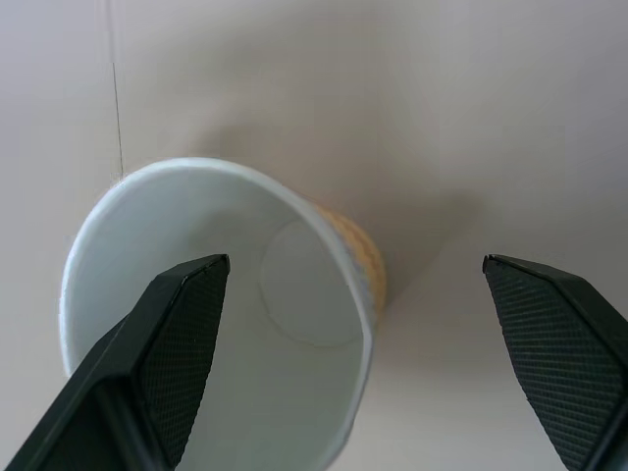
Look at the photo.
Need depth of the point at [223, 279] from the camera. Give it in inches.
3.7 in.
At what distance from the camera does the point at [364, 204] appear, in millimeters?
140 mm.
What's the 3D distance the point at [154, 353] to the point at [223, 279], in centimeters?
3.5 cm.
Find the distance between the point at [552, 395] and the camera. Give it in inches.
2.9 in.
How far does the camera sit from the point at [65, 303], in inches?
3.4 in.
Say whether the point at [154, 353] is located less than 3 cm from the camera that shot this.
No.
